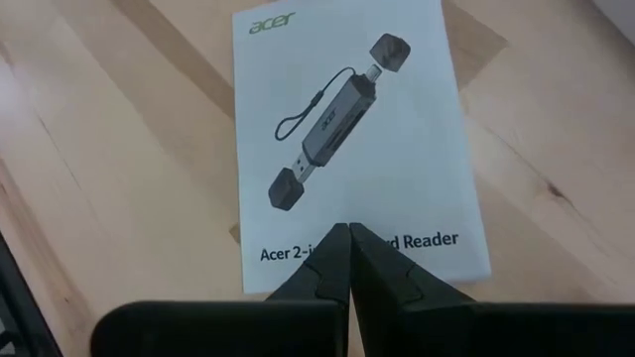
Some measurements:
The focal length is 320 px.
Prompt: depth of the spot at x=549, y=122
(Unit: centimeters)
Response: 9.9

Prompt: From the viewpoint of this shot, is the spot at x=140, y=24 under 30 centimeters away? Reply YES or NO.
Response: YES

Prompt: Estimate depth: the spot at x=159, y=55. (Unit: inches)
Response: 5.2

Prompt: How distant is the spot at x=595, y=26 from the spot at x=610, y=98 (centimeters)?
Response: 2.4

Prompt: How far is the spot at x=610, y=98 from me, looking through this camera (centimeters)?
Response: 9.7

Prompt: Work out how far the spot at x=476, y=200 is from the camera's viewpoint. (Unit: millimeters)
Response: 99

